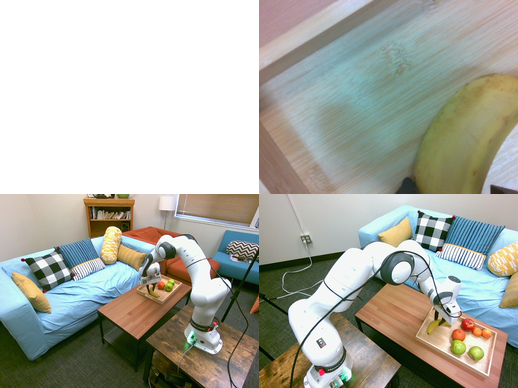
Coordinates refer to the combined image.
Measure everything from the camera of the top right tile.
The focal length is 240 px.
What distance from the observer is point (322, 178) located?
0.402 feet

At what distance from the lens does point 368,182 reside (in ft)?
0.407

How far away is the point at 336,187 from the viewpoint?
12.4 cm
